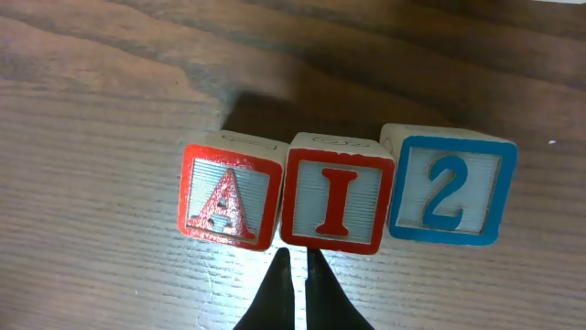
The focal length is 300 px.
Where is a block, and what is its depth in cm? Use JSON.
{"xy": [456, 161], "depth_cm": 7.8}
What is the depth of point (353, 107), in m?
0.106
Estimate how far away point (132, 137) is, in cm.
11.7
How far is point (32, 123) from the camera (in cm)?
12.0
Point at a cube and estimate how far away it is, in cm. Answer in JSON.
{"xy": [233, 170], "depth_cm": 8.4}
